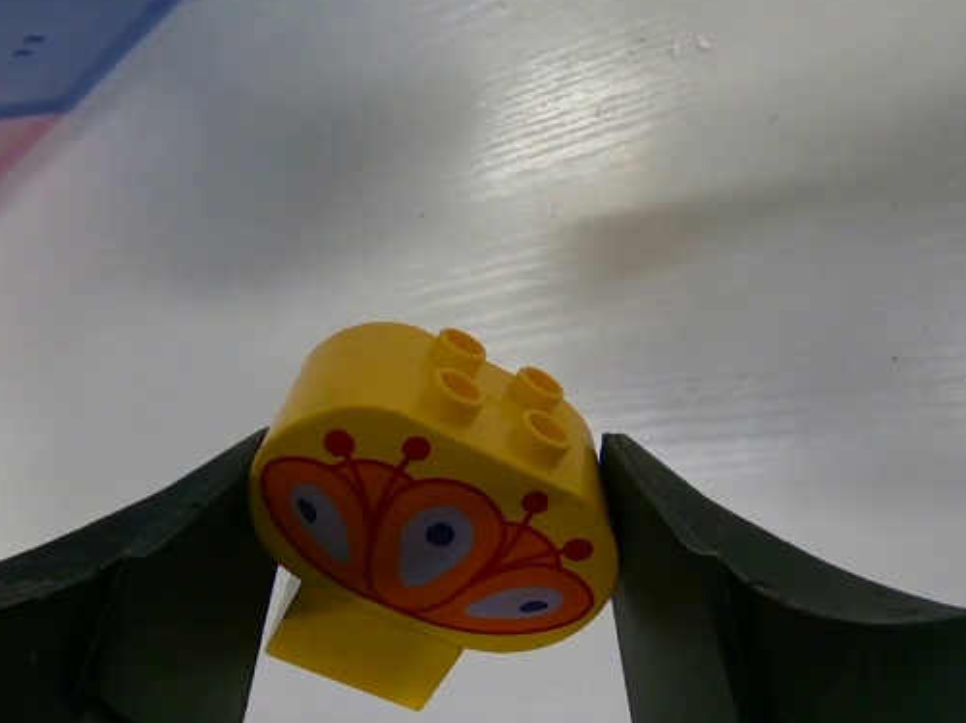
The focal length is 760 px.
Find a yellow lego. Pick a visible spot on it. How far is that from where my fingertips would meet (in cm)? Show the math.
Where the fingertips would meet: at (442, 448), depth ≈ 14.9 cm
Yellow lego: at (427, 496), depth ≈ 11.4 cm
Forward = object depth − fingertip depth = 11.4 − 14.9 = -3.5 cm
Right of the fingertips ≈ -0.1 cm
Down from the fingertips ≈ 0.3 cm
Straight-line distance = √(forward² + right² + down²) = √((-3.5)² + (-0.1)² + 0.3²) = 3.5 cm
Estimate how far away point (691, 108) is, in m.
0.185
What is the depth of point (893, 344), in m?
0.186
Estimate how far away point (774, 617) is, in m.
0.062
